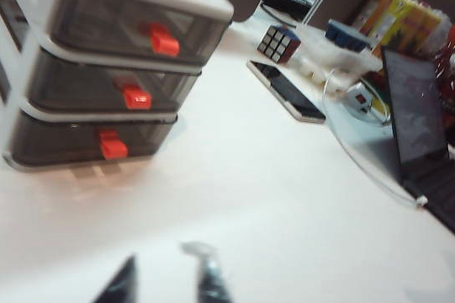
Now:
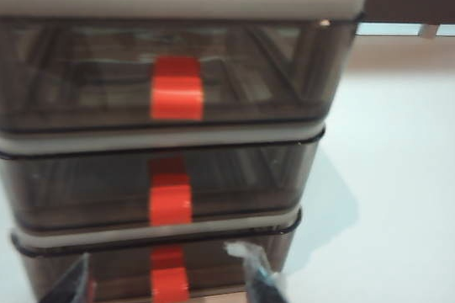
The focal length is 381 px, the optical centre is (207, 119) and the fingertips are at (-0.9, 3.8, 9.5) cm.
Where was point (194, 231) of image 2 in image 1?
[132, 118]
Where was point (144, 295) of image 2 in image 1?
[85, 160]
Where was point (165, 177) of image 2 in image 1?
[129, 86]
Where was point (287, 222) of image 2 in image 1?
[173, 119]
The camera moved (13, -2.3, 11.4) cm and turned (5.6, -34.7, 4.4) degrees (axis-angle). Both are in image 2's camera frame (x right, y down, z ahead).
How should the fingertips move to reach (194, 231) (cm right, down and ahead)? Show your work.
In image 1: (132, 118)
Lens distortion: small
With the camera's turn undone = (132, 118) rotated by (-5.6, 34.7, -4.4) degrees = (375, 154)
Parallax in x = 375 - 194 = 181 px
Pixels from centre = 375 - 207 = 168 px
Depth = (focal length · move right - pixels from centre · move ahead) / parallax = (381 · 13 - 168 · 11.4) / 181 = (4953 - 1915.2) / 181 = 3037.8 / 181 = 16.8 cm
Right of the camera = (x - centre x) · depth / focal length = (194 - 207) · 16.8 / 381 = -0.6 cm
Down from the camera = (y - centre y) · depth / focal length = (231 - 119) · 16.8 / 381 = 4.9 cm
From the fingertips = (right, down, depth) - fingertips = (-0.6, 4.9, 16.8) - (-0.9, 3.8, 9.5) = (0.3, 1.1, 7.3) cm
Would closing now pinch that exact spot? no
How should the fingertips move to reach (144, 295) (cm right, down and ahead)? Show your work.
In image 1: (85, 160)
Lens distortion: small
With the camera's turn undone = (85, 160) rotated by (-5.6, 34.7, -4.4) degrees = (328, 199)
Parallax in x = 328 - 144 = 184 px
Pixels from centre = 328 - 207 = 121 px
Depth = (focal length · move right - pixels from centre · move ahead) / parallax = (381 · 13 - 121 · 11.4) / 184 = (4953 - 1379.4) / 184 = 3573.6 / 184 = 19.4 cm
Right of the camera = (x - centre x) · depth / focal length = (144 - 207) · 19.4 / 381 = -3.2 cm
Down from the camera = (y - centre y) · depth / focal length = (295 - 119) · 19.4 / 381 = 9.0 cm
From the fingertips = (right, down, depth) - fingertips = (-3.2, 9.0, 19.4) - (-0.9, 3.8, 9.5) = (-2.3, 5.2, 9.9) cm
Would closing now pinch that exact spot? no
